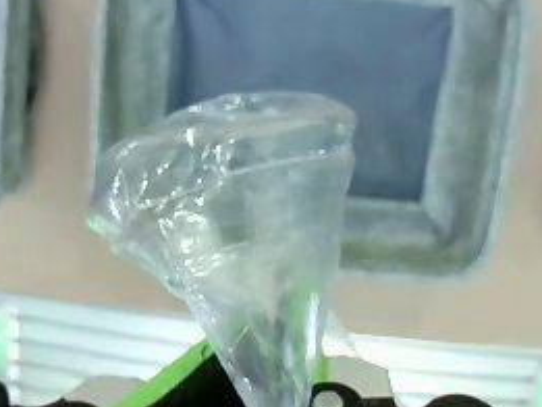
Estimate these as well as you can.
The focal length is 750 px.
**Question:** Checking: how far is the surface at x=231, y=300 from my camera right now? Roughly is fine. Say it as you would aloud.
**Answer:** One hundred twenty-six millimetres.

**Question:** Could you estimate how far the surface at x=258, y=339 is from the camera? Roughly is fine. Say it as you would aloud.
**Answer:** One hundred twenty-two millimetres.

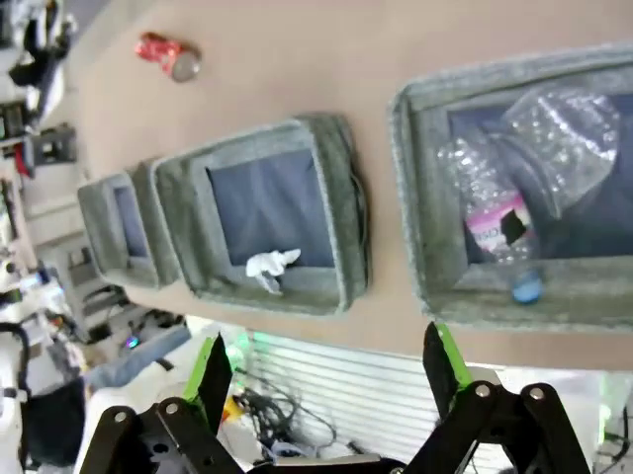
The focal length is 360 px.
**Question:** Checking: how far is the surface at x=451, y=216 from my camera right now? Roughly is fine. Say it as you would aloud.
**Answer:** Three hundred fifty-three millimetres.

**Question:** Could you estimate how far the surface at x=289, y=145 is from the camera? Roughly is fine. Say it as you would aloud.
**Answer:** Four hundred thirty-three millimetres.

